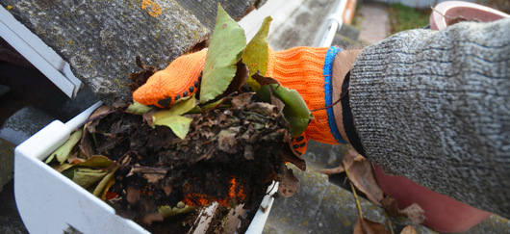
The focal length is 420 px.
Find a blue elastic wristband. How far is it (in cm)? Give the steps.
Location: (330, 92)
Endpoints: (329, 47), (337, 142)
Apparent span = √((337 - 329)² + (142 - 47)²) = 95 px
Real span ≈ 8.2 cm
Distance from the camera = focal length × real span / apparent span = 420 × 8.2 / 95 = 36.3 cm
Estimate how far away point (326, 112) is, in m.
0.36
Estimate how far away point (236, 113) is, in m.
0.30
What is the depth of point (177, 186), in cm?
29.0
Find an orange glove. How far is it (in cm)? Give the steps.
Location: (279, 67)
Endpoints: (148, 79), (331, 91)
Apparent span = √((331 - 148)² + (91 - 79)²) = 183 px
Real span ≈ 15.6 cm
Distance from the camera = focal length × real span / apparent span = 420 × 15.6 / 183 = 35.8 cm
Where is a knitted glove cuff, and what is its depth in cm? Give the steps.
Location: (310, 85)
Endpoints: (293, 48), (335, 143)
Apparent span = √((335 - 293)² + (143 - 48)²) = 104 px
Real span ≈ 9.0 cm
Distance from the camera = focal length × real span / apparent span = 420 × 9.0 / 104 = 36.3 cm
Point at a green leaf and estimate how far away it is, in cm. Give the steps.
Location: (221, 56)
Endpoints: (209, 100), (231, 18)
Apparent span = √((231 - 209)² + (100 - 18)²) = 85 px
Real span ≈ 6.2 cm
Distance from the camera = focal length × real span / apparent span = 420 × 6.2 / 85 = 30.6 cm
